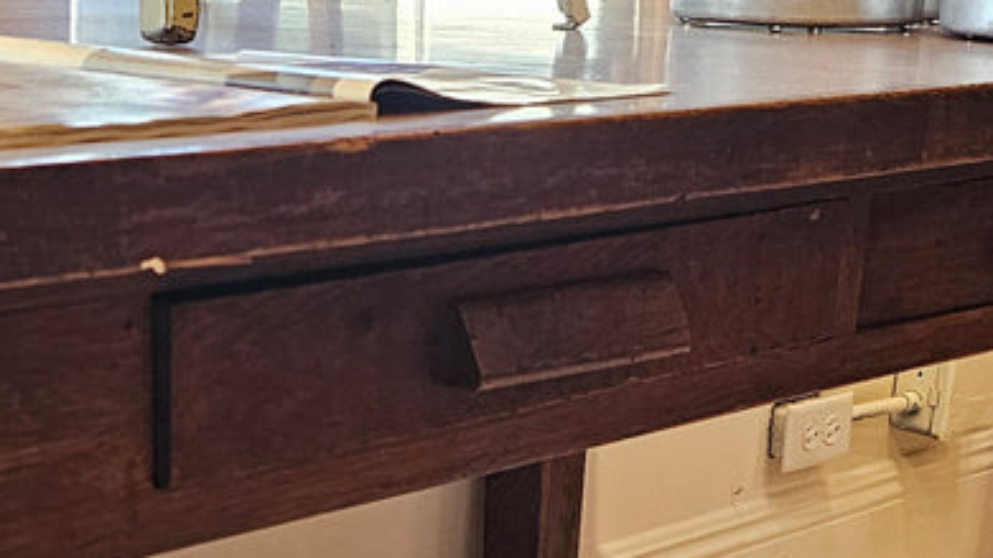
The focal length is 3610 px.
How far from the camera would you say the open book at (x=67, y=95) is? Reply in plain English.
Along the camera's viewing axis, the open book at (x=67, y=95) is 1.67 m out.

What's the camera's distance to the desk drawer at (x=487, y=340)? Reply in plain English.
The camera depth at the desk drawer at (x=487, y=340) is 1.76 m.

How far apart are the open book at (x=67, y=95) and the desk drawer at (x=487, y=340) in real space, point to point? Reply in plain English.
The real-world distance between the open book at (x=67, y=95) and the desk drawer at (x=487, y=340) is approximately 0.24 m.

